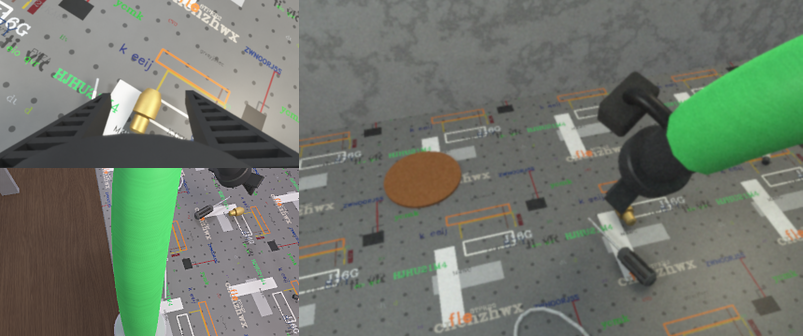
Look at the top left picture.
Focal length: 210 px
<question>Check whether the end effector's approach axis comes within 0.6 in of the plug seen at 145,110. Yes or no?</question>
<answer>no</answer>
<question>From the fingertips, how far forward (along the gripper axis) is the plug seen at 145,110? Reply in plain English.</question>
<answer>1.6 in.</answer>
